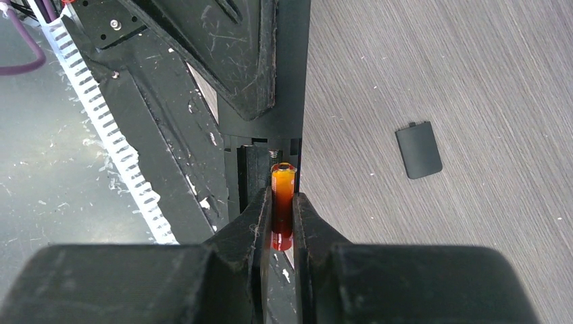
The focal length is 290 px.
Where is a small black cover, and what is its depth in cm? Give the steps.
Location: (416, 140)
Edges: (411, 122), (426, 176)
Apparent size = sqrt((426 - 411)^2 + (176 - 122)^2) = 56 px
True size ≈ 6.0 cm
Depth = focal length * true size / apparent size = 290 * 6.0 / 56 = 31.1 cm
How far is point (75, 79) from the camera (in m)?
0.328
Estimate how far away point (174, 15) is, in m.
0.101
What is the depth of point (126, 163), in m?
0.334
